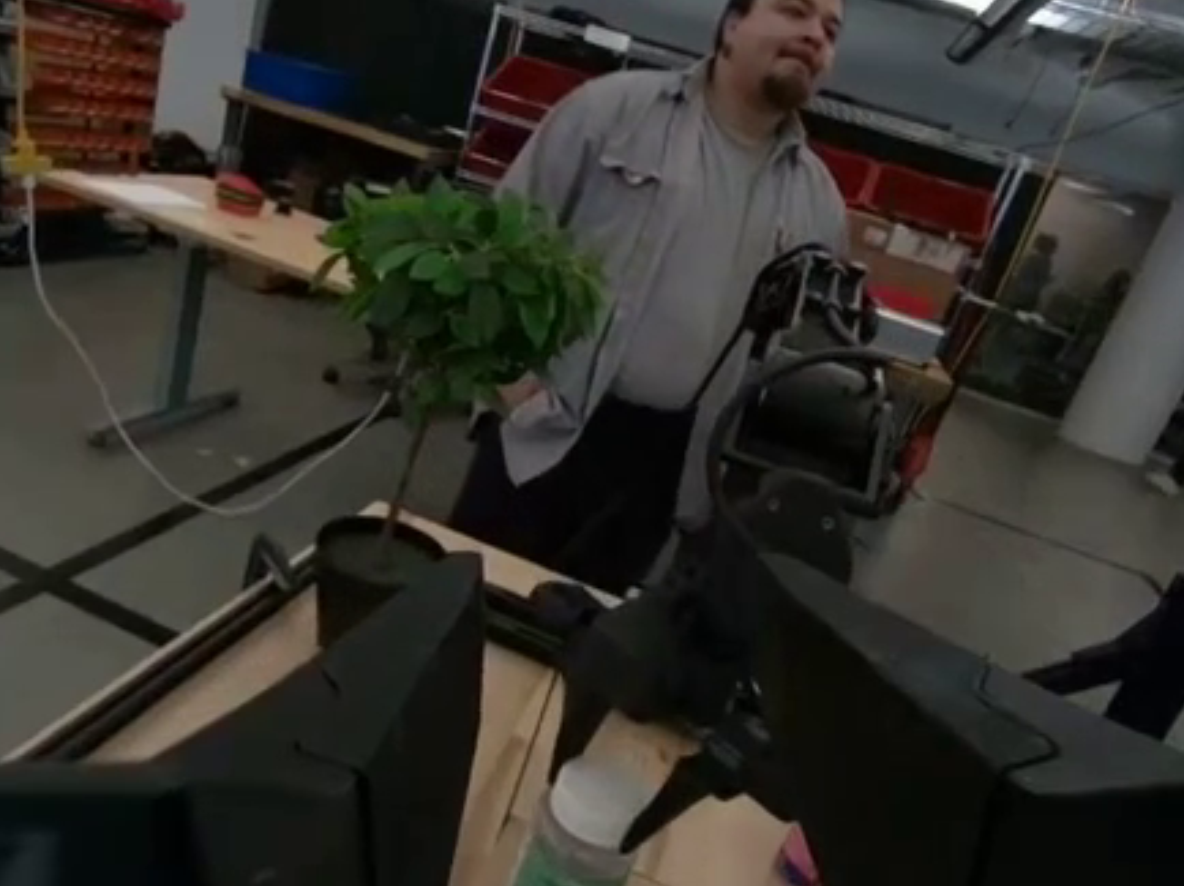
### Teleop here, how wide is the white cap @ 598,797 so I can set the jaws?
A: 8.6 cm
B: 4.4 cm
B

